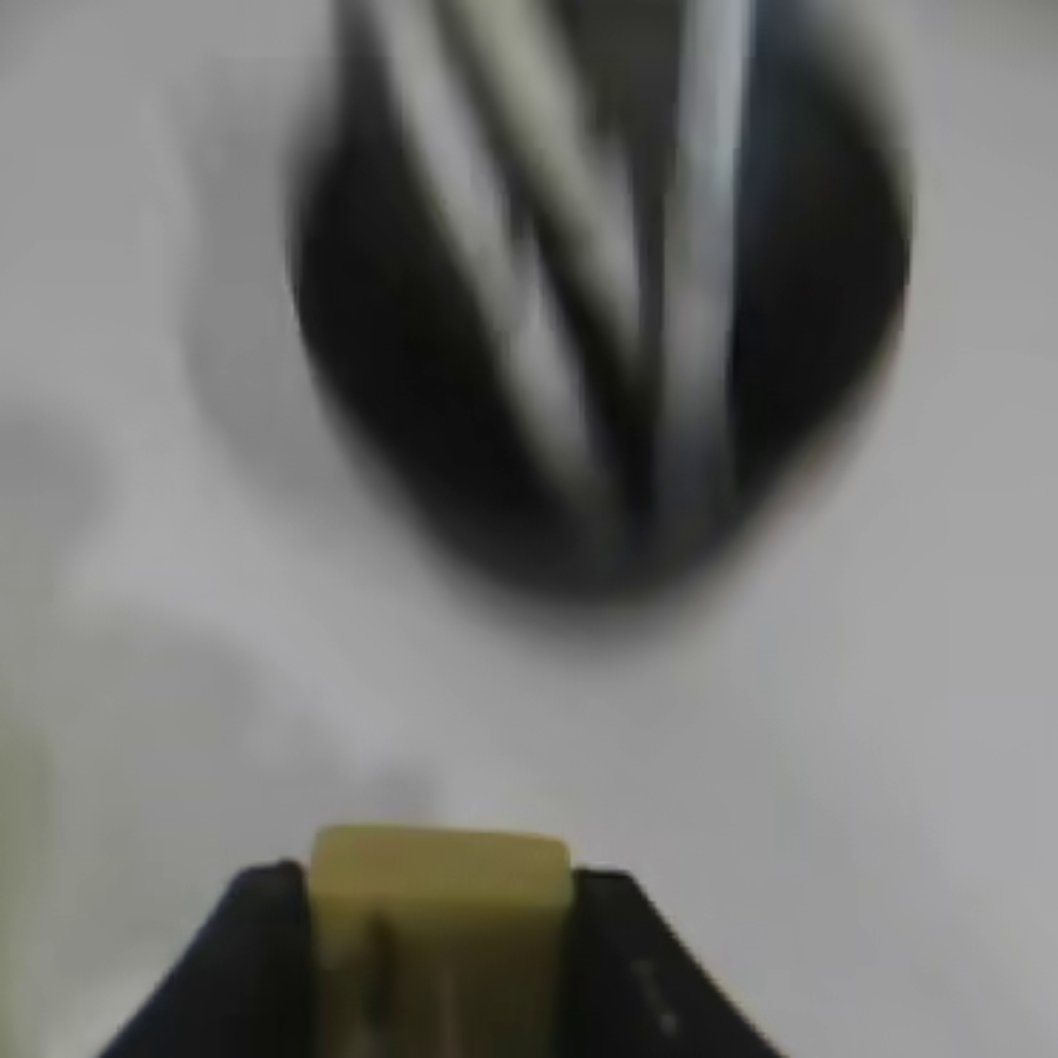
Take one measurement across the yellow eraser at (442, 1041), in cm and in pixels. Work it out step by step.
Physical size ≈ 1.8 cm
Edge pixels: (320, 1035), (551, 1048)
Size in pixels = sqrt((551 - 320)^2 + (1048 - 1035)^2) = 231 px
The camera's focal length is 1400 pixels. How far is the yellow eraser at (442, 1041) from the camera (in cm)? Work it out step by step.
Distance from the camera = focal length * physical size / size in pixels = 1400 * 1.8 / 231 = 10.9 cm
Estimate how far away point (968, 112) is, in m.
0.299
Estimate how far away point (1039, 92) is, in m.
0.298
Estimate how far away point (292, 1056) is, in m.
0.100
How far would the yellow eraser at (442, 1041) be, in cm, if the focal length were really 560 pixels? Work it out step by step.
Distance from the camera = focal length * physical size / size in pixels = 560 * 1.8 / 231 = 4.4 cm
